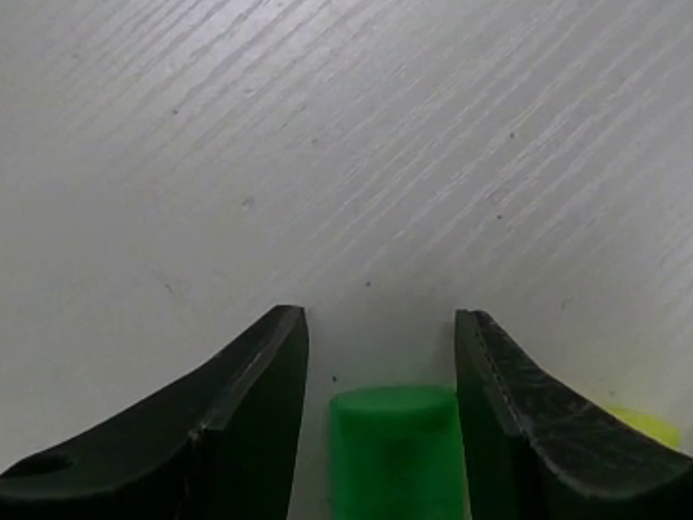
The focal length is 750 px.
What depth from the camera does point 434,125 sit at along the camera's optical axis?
0.148 metres

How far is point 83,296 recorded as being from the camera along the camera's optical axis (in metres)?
0.153

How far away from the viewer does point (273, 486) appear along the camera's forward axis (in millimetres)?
117

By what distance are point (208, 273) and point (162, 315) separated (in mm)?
13

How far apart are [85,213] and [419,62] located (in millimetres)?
72

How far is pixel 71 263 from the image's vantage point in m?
0.152

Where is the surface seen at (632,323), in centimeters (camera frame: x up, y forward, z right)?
(-1.3, 15.3, 6.0)

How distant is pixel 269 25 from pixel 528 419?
0.094m

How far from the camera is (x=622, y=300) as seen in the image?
0.152 metres

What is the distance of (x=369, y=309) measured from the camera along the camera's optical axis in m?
0.153

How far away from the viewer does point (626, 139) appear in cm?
14.8

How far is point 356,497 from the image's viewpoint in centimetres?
13.9

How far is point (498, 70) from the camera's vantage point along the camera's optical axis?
0.147 meters

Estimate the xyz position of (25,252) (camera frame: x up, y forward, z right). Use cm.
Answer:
(0.2, 15.2, -6.2)

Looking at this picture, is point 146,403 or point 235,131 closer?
point 146,403

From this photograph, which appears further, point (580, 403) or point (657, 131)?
point (657, 131)

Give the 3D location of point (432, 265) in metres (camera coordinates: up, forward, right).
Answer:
(-0.001, 0.152, 0.018)

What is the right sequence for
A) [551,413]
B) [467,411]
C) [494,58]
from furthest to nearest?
[494,58], [467,411], [551,413]

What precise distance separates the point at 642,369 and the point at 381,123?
75mm

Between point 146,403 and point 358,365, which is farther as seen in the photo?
point 358,365

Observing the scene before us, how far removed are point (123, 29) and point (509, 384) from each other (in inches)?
3.96

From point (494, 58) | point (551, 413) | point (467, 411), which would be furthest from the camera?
point (494, 58)

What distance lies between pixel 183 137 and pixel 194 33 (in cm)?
2.0
